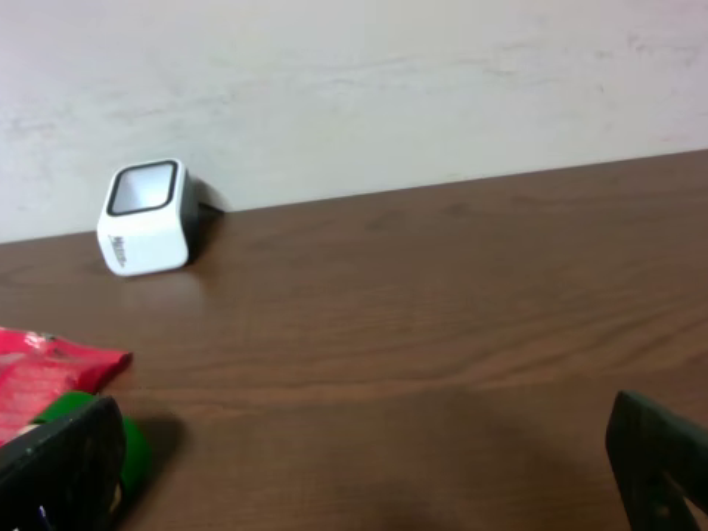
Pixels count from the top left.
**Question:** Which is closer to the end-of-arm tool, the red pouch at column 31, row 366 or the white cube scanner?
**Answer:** The closer one is the red pouch.

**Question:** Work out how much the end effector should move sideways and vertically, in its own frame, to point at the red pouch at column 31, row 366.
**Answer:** Move the gripper 9.3 inches to the left and 5.4 inches down.

